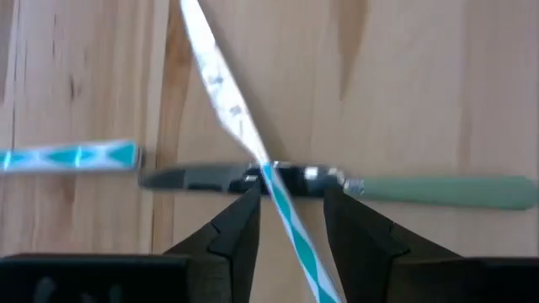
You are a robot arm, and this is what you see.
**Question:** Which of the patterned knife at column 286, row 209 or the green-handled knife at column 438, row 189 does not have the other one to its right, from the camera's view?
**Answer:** the green-handled knife

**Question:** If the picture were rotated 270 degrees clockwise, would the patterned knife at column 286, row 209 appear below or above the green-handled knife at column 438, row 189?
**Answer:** below

